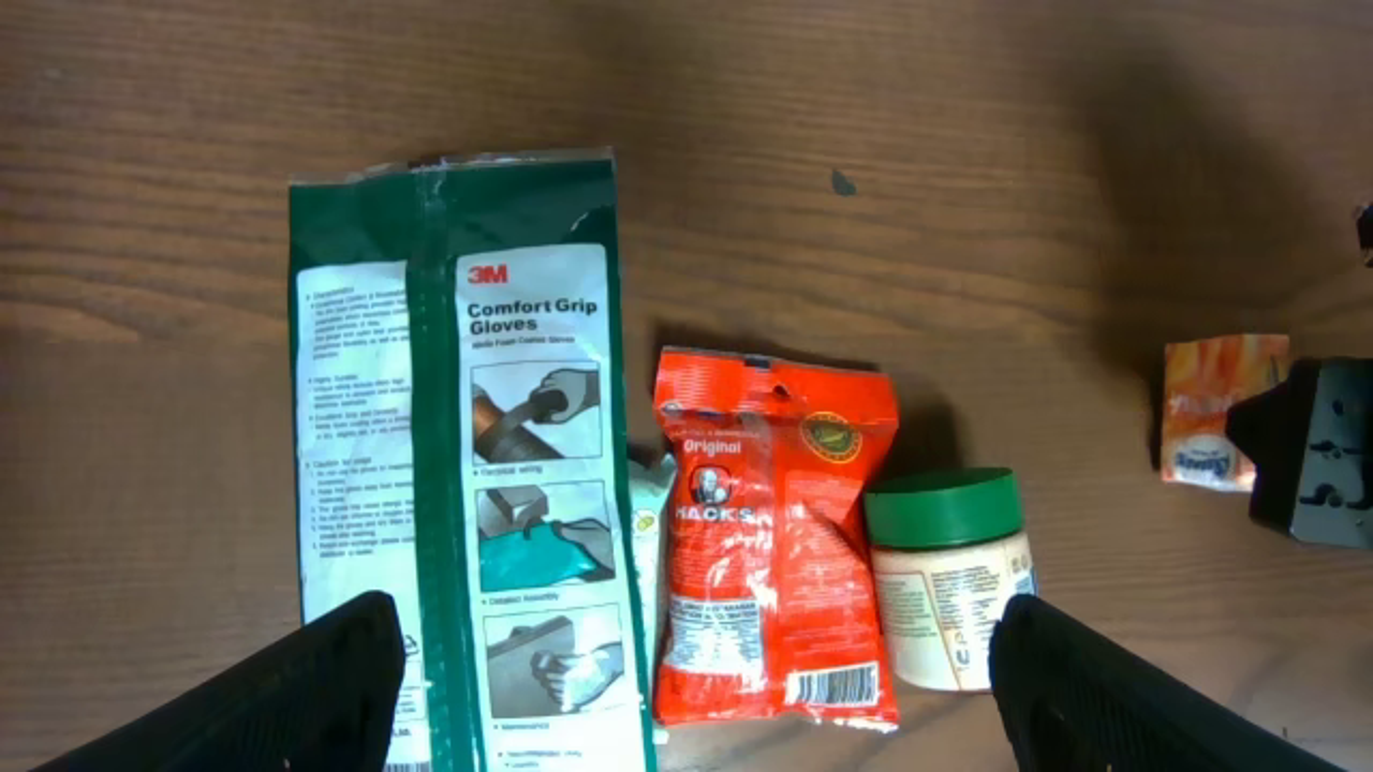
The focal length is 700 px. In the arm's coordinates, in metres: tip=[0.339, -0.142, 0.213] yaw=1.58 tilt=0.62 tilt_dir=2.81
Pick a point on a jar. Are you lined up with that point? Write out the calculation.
Jar: pixel (947, 522)
Going straight down, the gripper lands at: (580, 529)
Error right in the picture: about 0.145 m
Error up in the picture: about 0.003 m
Picture right, in the arm's axes = (cos(yaw), sin(yaw)) = (cos(1.58), sin(1.58)) = (-0.009, 1.000)
Picture up, in the arm's axes = (-sin(yaw), cos(yaw)) = (-1.000, -0.009)
Move = error right * picture right + error up * picture up = 0.145 * (-0.009, 1.000) + 0.003 * (-1.000, -0.009) = (-0.004, 0.145) m
New position = tip + move = (0.339, -0.142) + (-0.004, 0.145) = (0.335, 0.003) m
Distance to move = sqrt((-0.004)^2 + 0.145^2) = 0.145 m
Lined up (within 0.02 m)? 0.145 >= 0.02, so no
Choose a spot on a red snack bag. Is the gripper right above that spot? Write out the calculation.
Red snack bag: pixel (779, 427)
Going straight down, the gripper lands at: (580, 529)
Error right in the picture: about 0.084 m
Error up in the picture: about 0.041 m
Picture right, in the arm's axes = (cos(yaw), sin(yaw)) = (cos(1.58), sin(1.58)) = (-0.009, 1.000)
Picture up, in the arm's axes = (-sin(yaw), cos(yaw)) = (-1.000, -0.009)
Move = error right * picture right + error up * picture up = 0.084 * (-0.009, 1.000) + 0.041 * (-1.000, -0.009) = (-0.042, 0.084) m
New position = tip + move = (0.339, -0.142) + (-0.042, 0.084) = (0.297, -0.058) m
Distance to move = sqrt((-0.042)^2 + 0.084^2) = 0.094 m
Lined up (within 0.02 m)? 0.094 >= 0.02, so no
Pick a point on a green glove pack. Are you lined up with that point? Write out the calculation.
Green glove pack: pixel (455, 256)
Going straight down, the gripper lands at: (580, 529)
Error right in the picture: about -0.053 m
Error up in the picture: about 0.106 m
Picture right, in the arm's axes = (cos(yaw), sin(yaw)) = (cos(1.58), sin(1.58)) = (-0.009, 1.000)
Picture up, in the arm's axes = (-sin(yaw), cos(yaw)) = (-1.000, -0.009)
Move = error right * picture right + error up * picture up = -0.053 * (-0.009, 1.000) + 0.106 * (-1.000, -0.009) = (-0.106, -0.054) m
New position = tip + move = (0.339, -0.142) + (-0.106, -0.054) = (0.233, -0.196) m
Distance to move = sqrt((-0.106)^2 + (-0.054)^2) = 0.119 m
Lined up (within 0.02 m)? 0.119 >= 0.02, so no
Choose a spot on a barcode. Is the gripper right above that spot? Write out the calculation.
Barcode: pixel (846, 685)
Going straight down, the gripper lands at: (580, 529)
Error right in the picture: about 0.115 m
Error up in the picture: about -0.068 m
Picture right, in the arm's axes = (cos(yaw), sin(yaw)) = (cos(1.58), sin(1.58)) = (-0.009, 1.000)
Picture up, in the arm's axes = (-sin(yaw), cos(yaw)) = (-1.000, -0.009)
Move = error right * picture right + error up * picture up = 0.115 * (-0.009, 1.000) + (-0.068) * (-1.000, -0.009) = (0.067, 0.116) m
New position = tip + move = (0.339, -0.142) + (0.067, 0.116) = (0.406, -0.026) m
Distance to move = sqrt(0.067^2 + 0.116^2) = 0.134 m
Lined up (within 0.02 m)? 0.134 >= 0.02, so no
